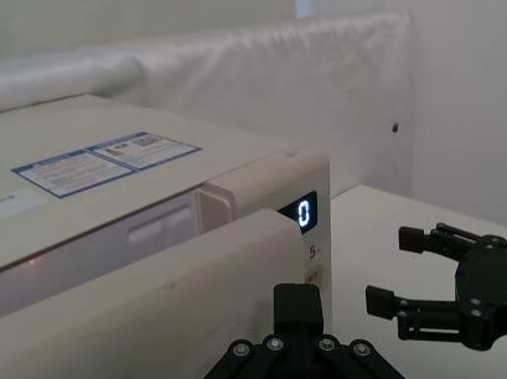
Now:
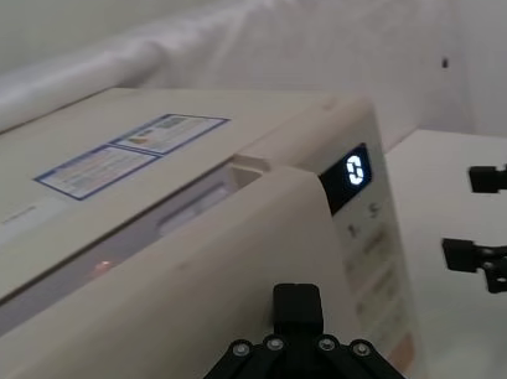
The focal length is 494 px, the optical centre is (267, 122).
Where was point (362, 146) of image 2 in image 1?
[313, 194]
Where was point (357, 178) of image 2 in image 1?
[304, 221]
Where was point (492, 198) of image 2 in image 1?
[415, 257]
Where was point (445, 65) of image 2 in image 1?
[395, 130]
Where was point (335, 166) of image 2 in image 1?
[287, 207]
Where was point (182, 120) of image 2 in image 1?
[157, 141]
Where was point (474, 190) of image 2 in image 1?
[400, 247]
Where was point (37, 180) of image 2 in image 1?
[16, 171]
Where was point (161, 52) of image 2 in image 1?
[141, 70]
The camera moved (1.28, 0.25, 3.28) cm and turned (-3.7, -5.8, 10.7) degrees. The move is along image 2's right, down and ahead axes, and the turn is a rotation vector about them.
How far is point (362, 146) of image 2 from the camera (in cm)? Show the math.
In image 1: (313, 194)
Lens distortion: small
Corrected for the turn = (313, 194) rotated by (3.7, 5.8, -10.7) degrees = (373, 148)
Shift in x = 373 - 362 = 11 px
Pixels from centre = 373 - 267 = 106 px
Depth = (focal length * move right - pixels from centre * move ahead) / shift = (494 * 1.28 - 106 * 3.28) / 11 = (632.32 - 347.68) / 11 = 284.64 / 11 = 25.9 cm
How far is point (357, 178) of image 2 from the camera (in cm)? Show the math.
In image 1: (304, 221)
Lens distortion: small
Corrected for the turn = (304, 221) rotated by (3.7, 5.8, -10.7) degrees = (369, 176)
Shift in x = 369 - 357 = 12 px
Pixels from centre = 369 - 267 = 102 px
Depth = (focal length * move right - pixels from centre * move ahead) / shift = (494 * 1.28 - 102 * 3.28) / 12 = (632.32 - 334.56) / 12 = 297.76 / 12 = 24.8 cm
